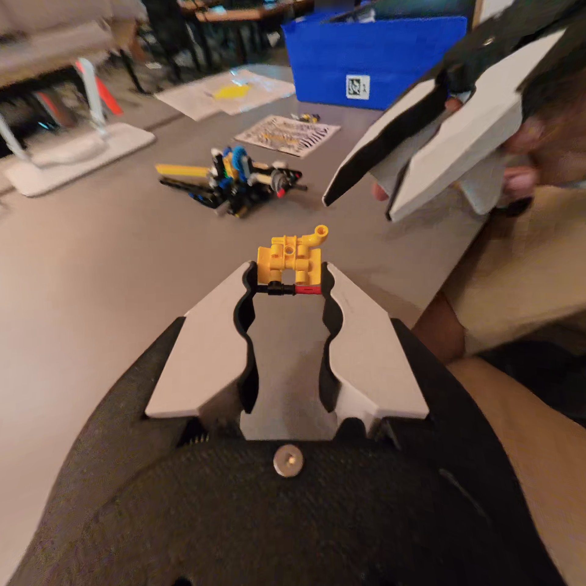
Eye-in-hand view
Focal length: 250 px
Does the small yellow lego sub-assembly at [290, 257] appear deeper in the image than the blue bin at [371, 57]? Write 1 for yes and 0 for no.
0
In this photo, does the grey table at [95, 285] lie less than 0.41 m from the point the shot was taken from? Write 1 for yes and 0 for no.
1
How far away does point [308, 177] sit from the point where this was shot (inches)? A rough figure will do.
12 in, roughly.
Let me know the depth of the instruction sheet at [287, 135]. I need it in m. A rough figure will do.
Looks like 0.39 m.
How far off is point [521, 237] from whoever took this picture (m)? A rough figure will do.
I'd estimate 0.23 m.
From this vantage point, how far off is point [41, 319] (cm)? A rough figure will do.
About 22 cm.
